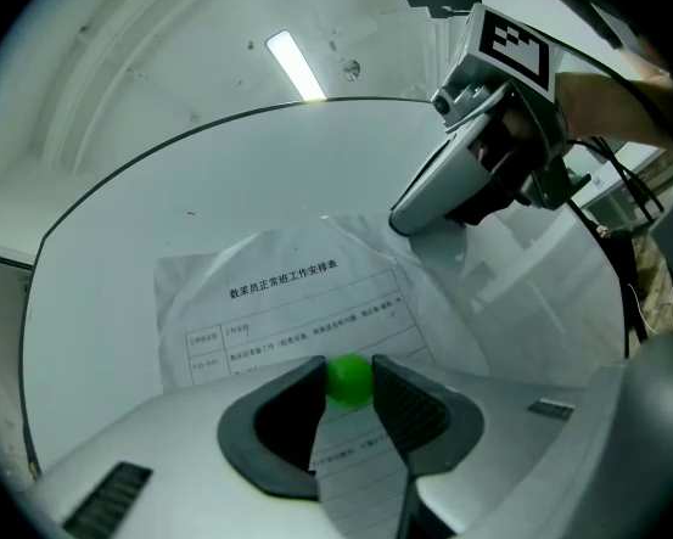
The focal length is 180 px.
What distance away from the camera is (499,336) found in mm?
112

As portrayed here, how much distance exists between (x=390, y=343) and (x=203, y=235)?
6.84 inches

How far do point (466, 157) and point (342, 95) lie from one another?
0.484 meters

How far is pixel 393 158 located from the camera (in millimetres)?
220

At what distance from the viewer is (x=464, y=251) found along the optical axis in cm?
15.0

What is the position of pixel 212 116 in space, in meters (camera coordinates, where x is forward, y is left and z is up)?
(0.285, 0.275, 0.329)

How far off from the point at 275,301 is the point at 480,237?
204 millimetres

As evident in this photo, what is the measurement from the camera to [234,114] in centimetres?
28.5

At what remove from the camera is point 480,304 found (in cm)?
12.5

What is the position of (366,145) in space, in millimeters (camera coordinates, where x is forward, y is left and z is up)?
(234, -42, 182)

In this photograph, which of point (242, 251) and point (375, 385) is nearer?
point (375, 385)

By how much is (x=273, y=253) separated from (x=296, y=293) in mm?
38

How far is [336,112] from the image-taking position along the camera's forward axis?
12.00 inches

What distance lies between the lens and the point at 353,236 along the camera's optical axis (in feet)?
0.485

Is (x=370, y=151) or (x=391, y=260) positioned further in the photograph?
(x=370, y=151)

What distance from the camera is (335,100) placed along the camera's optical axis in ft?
1.167

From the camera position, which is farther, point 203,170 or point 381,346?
point 203,170

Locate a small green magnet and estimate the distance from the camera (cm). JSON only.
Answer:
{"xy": [351, 382], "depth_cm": 10.4}
